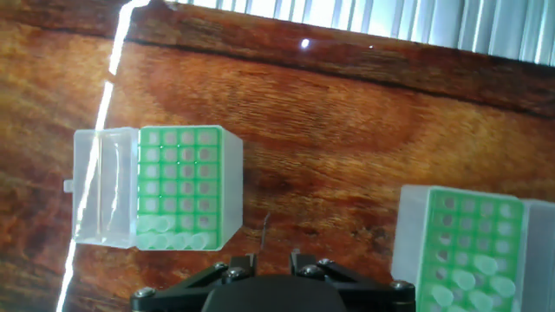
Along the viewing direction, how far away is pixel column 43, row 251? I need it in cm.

About 52.1cm.

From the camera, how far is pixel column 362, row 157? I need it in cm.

About 49.6cm.

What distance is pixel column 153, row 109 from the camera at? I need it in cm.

About 52.4cm.

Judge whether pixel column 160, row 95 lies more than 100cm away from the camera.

No.

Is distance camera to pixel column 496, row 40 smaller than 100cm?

Yes.

